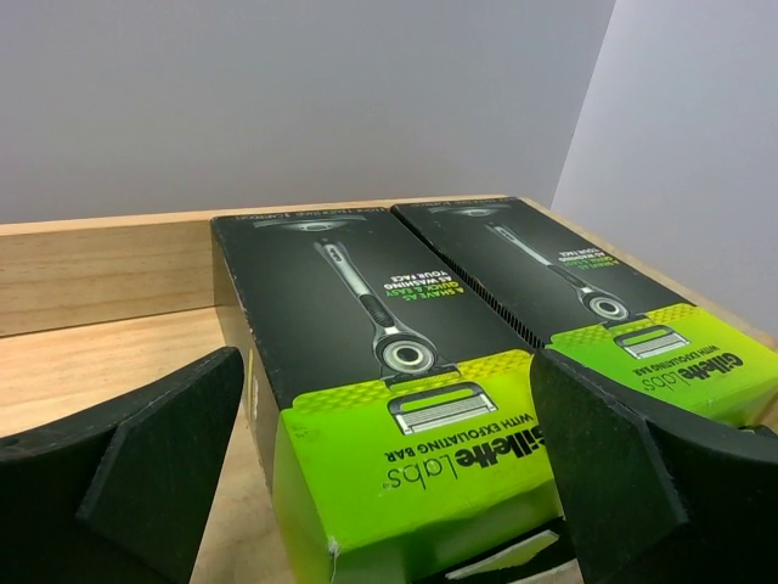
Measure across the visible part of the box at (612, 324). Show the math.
Actual size ≈ 19.4 cm
Edges: (412, 203), (758, 412)
Size in the image = √((758 − 412)² + (412 − 203)²) = 404 px
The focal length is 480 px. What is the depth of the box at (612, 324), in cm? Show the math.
Depth = focal length × actual size / size in the image = 480 × 19.4 / 404 = 23.0 cm
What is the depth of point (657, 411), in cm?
9.0
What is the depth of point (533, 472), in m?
0.131
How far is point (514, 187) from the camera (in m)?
0.413
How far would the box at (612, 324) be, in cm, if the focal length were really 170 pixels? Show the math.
Depth = focal length × actual size / size in the image = 170 × 19.4 / 404 = 8.2 cm
